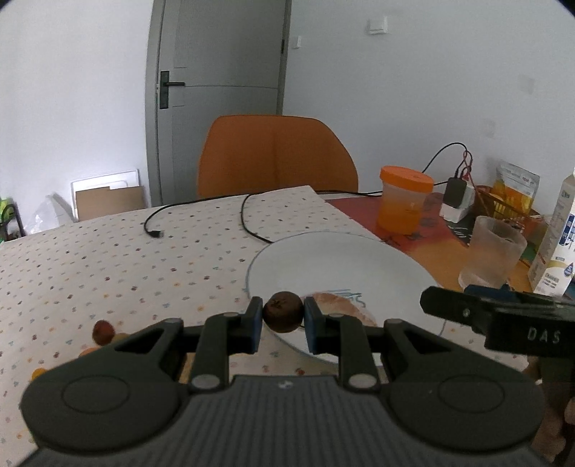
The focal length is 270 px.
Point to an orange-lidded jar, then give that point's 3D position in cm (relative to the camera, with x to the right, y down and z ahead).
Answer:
(404, 199), at (20.3, -7.1, 42.6)

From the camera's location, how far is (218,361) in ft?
0.23

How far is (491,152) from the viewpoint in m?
0.59

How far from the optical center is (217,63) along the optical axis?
1.31 metres

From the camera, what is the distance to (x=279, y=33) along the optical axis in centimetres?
136.7

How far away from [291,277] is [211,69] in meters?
1.54

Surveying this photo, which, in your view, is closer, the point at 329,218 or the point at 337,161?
the point at 329,218

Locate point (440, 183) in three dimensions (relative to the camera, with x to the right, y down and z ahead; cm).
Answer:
(51.7, -19.3, 78.3)

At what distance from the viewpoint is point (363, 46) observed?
917 millimetres

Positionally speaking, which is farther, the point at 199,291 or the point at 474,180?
the point at 474,180

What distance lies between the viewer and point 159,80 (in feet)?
3.96

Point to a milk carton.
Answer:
[555,244]

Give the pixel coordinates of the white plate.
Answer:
(323,259)

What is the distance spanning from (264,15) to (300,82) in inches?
22.06

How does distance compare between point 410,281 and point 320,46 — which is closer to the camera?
point 410,281

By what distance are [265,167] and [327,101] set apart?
0.77m

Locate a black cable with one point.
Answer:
(199, 200)

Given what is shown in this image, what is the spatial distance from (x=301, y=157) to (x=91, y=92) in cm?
132.3

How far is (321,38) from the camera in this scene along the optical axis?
1131mm

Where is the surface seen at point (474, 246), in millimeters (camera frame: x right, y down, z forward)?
(252, 8, 296)

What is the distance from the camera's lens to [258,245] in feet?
1.23

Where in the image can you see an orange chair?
[277,155]

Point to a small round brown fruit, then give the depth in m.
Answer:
[282, 311], 0.134 m
